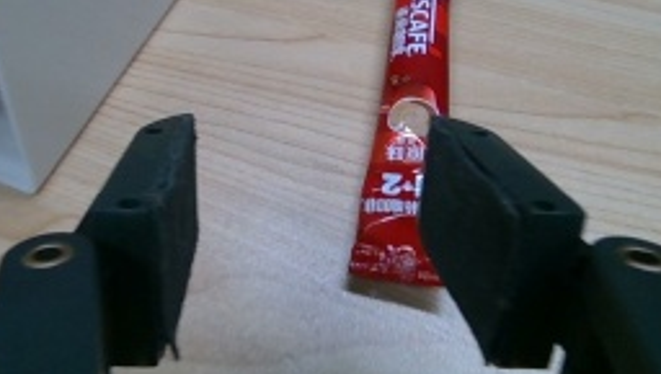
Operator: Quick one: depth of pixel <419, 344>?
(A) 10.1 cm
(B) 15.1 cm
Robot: (B)
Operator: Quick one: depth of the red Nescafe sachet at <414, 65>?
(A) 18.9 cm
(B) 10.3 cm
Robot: (A)
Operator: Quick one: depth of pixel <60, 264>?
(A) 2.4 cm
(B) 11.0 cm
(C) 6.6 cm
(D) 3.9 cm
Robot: (C)
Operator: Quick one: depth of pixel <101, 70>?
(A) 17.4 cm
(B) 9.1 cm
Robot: (A)
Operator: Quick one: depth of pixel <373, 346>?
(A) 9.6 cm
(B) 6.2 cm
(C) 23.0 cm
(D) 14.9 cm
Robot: (D)
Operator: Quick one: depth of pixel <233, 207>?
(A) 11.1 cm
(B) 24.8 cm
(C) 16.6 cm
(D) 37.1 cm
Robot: (C)
